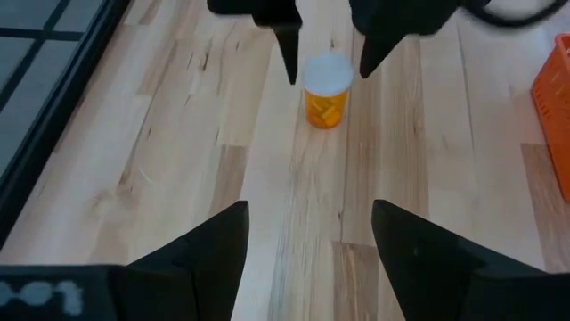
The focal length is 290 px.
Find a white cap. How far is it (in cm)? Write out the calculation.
Pixel: (327, 70)
Edge pixels: (303, 74), (353, 74)
Size in the image = 353 − 303 = 50 px
Real size ≈ 4.3 cm
Depth = focal length × real size ÷ size in the image = 290 × 4.3 ÷ 50 = 24.9 cm
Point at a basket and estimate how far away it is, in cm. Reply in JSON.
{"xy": [550, 86], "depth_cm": 26.5}
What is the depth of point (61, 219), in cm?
28.5
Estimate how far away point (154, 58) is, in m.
0.365
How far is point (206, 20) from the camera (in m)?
0.386
